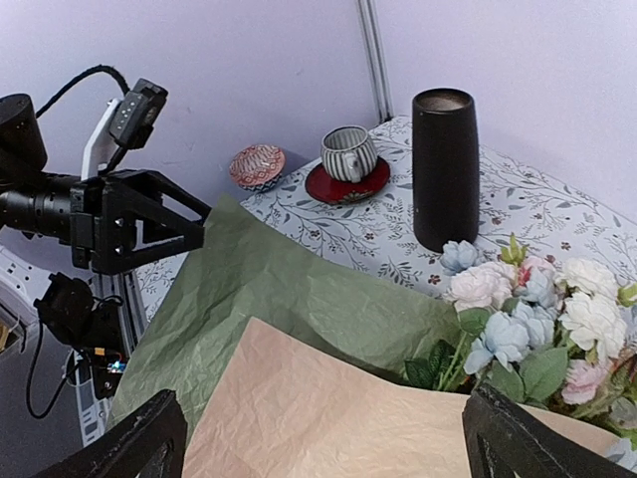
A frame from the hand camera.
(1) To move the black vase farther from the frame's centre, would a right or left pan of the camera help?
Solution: Left
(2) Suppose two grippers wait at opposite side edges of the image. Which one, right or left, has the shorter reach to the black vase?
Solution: Right
